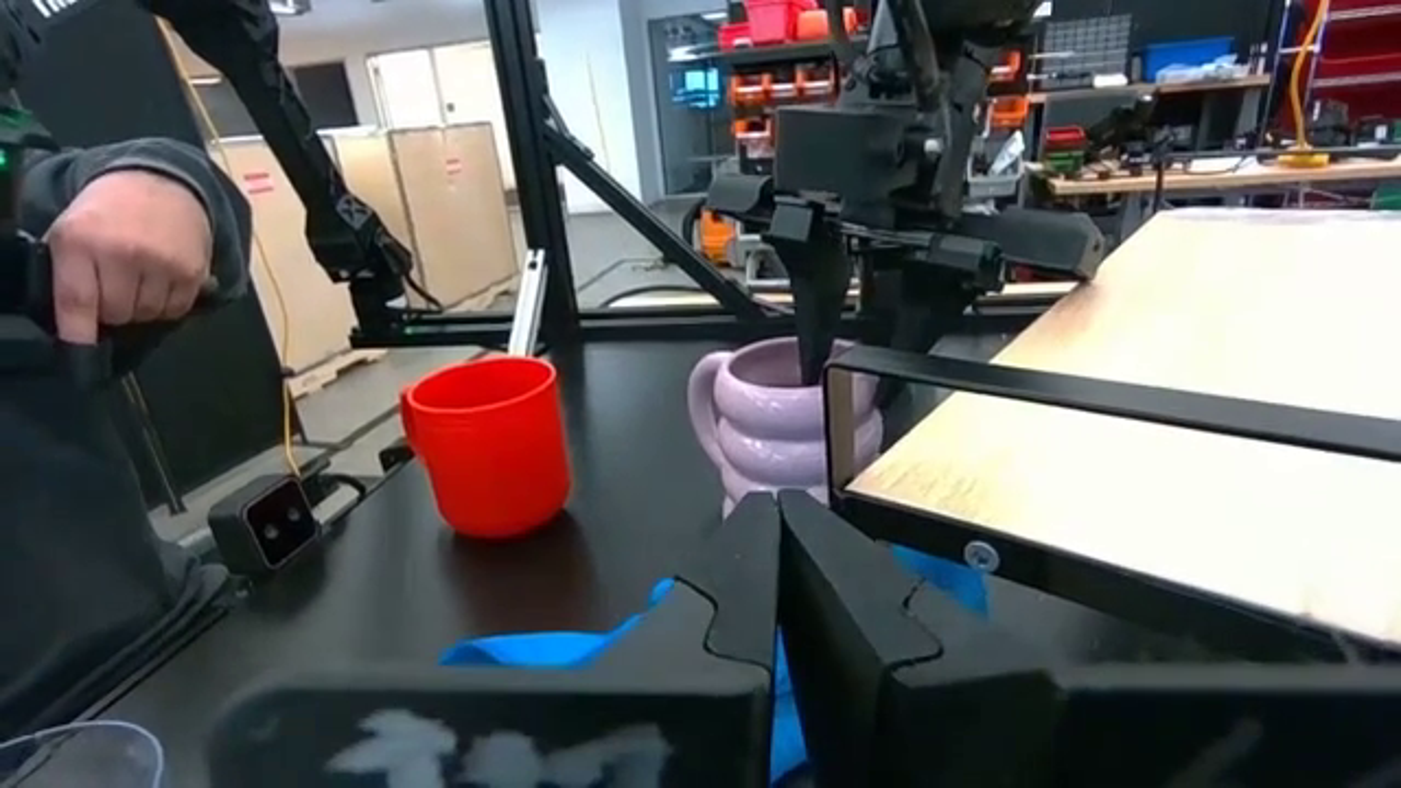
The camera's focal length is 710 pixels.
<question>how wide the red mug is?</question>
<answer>About 8.2 cm</answer>
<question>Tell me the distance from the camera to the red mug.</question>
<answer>About 38.8 cm</answer>
